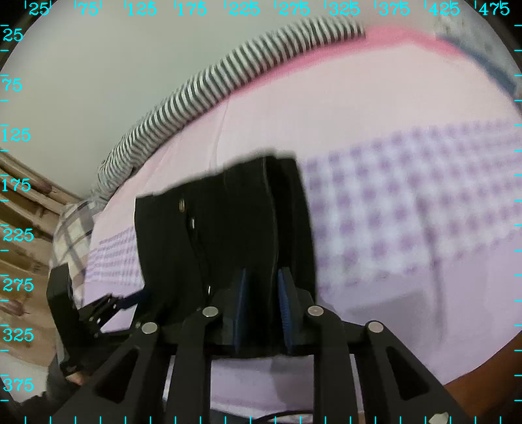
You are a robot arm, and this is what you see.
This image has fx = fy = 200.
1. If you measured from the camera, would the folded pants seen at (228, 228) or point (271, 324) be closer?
Point (271, 324)
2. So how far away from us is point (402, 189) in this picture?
140mm
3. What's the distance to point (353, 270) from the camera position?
141mm
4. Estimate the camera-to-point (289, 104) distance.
256mm
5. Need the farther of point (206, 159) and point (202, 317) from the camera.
Point (206, 159)
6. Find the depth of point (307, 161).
202mm
